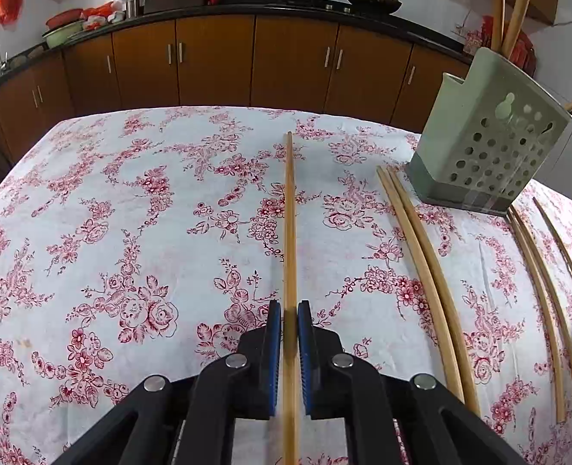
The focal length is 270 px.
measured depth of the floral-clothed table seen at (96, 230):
14.7 centimetres
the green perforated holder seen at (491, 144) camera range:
15.3 centimetres
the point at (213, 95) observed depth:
117.5 centimetres
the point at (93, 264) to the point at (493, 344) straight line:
25.6 centimetres
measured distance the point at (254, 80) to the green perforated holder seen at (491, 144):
121.7 centimetres
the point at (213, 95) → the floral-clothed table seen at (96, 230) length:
126.0 centimetres
